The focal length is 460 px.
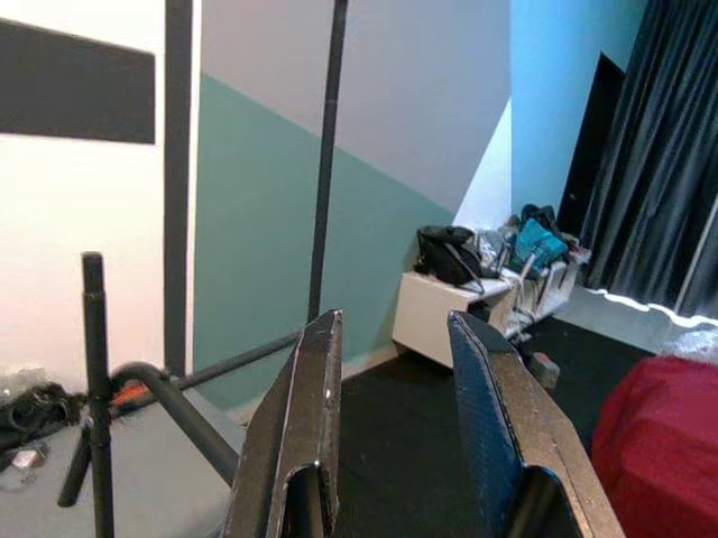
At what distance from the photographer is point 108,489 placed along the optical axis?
490 mm

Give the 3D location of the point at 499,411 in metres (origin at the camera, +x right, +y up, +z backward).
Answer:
(0.023, -0.025, -0.075)

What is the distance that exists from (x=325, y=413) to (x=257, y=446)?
12 mm

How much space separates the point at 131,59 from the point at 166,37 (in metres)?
0.103

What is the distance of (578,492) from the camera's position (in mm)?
64

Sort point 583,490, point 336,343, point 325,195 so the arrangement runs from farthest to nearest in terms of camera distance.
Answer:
point 325,195 → point 336,343 → point 583,490

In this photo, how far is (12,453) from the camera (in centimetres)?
95.8

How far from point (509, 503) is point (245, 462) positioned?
41 millimetres

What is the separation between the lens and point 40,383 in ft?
3.597

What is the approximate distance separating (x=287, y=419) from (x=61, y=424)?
124.8 centimetres

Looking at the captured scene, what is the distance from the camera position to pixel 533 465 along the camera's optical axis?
66mm

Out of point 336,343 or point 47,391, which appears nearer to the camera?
point 336,343

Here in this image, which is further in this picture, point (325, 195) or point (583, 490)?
point (325, 195)

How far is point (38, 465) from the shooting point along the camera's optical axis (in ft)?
3.062

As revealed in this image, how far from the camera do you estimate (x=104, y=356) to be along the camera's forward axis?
44.0 cm

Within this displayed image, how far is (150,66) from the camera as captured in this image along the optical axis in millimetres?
1094

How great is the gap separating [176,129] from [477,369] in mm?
1263

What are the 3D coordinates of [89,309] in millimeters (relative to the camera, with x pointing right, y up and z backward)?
(-251, -45, -419)

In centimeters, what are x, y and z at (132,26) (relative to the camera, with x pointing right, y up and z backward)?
(-52.1, 54.5, -104.1)

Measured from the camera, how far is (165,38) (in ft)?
3.595

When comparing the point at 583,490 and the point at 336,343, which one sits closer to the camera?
the point at 583,490

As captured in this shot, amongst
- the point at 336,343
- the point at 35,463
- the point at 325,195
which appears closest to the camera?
the point at 336,343
